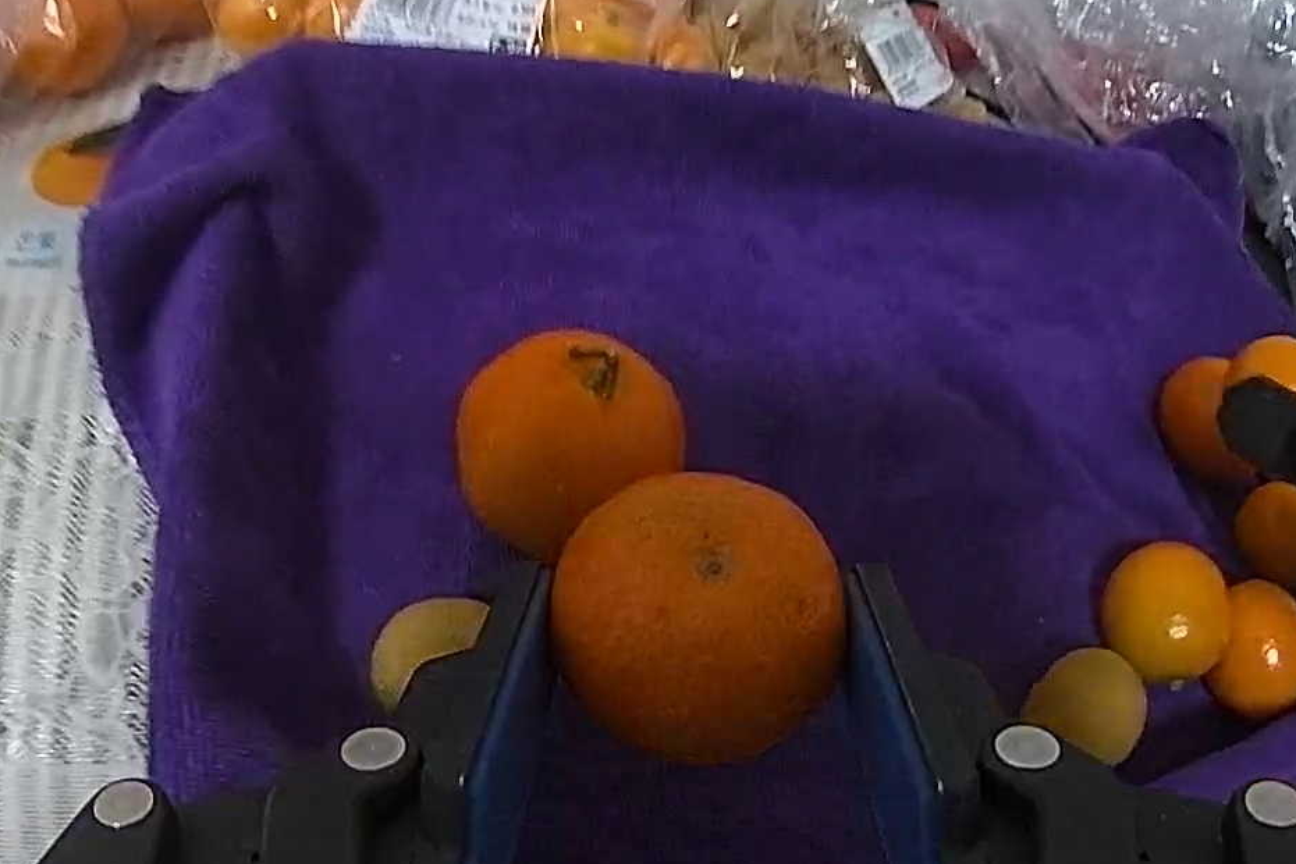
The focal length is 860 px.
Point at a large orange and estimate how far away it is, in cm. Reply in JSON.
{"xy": [698, 636], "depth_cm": 10.0}
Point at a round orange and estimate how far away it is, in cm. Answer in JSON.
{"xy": [1263, 675], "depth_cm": 16.6}
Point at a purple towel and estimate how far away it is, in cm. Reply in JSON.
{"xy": [915, 323], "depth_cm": 23.9}
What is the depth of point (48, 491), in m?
0.136
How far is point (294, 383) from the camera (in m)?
0.158
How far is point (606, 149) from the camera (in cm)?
22.5
